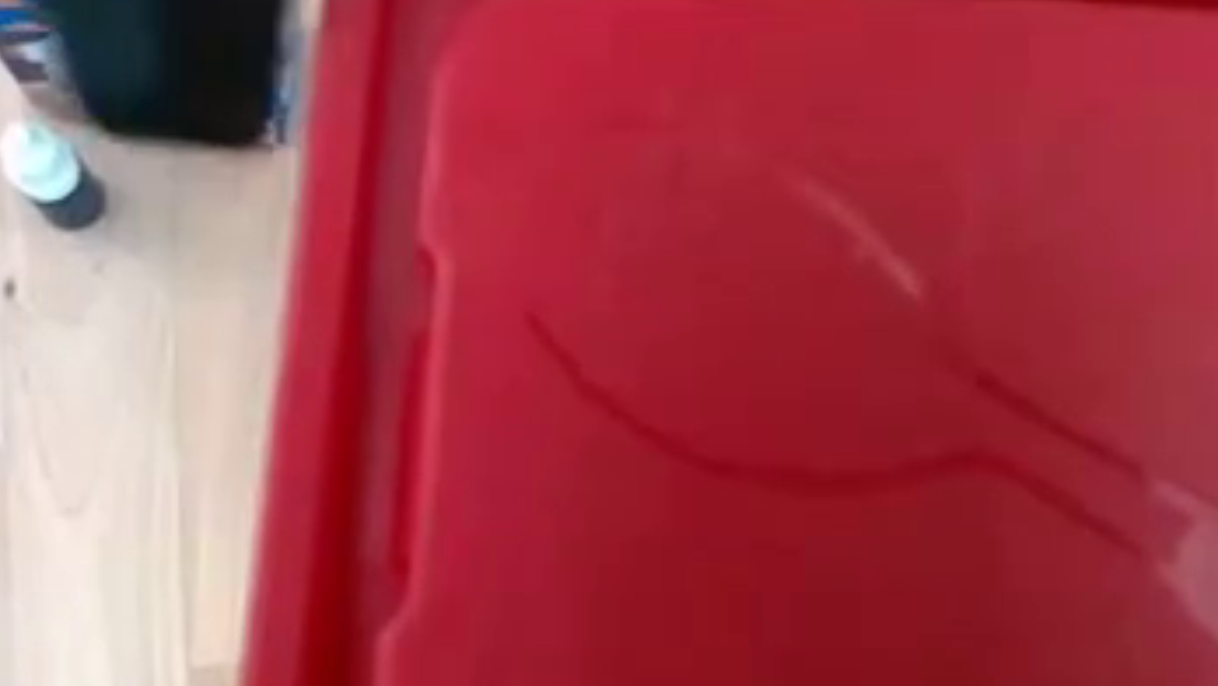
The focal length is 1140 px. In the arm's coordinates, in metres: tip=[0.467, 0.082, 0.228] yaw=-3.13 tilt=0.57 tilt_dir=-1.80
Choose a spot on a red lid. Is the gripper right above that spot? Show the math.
Red lid: at (988, 474)
Where the gripper would land: (742, 629)
Error right in the image ≈ -0.004 m
Error up in the image ≈ 0.005 m
Image right, in the arm's axes = (cos(yaw), sin(yaw)) = (cos(-3.13), sin(-3.13)) = (-1.000, -0.012)
Image up, in the arm's axes = (-sin(yaw), cos(yaw)) = (0.012, -1.000)
Move = error right × image right + error up × image up = -0.004 × (-1.000, -0.012) + 0.005 × (0.012, -1.000) = (0.004, -0.005) m
New position = tip + move = (0.467, 0.082) + (0.004, -0.005) = (0.471, 0.077) m
Distance to move = √(0.004² + (-0.005)²) = 0.006 m
Lined up (within 0.02 m)? 0.006 < 0.02, so yes
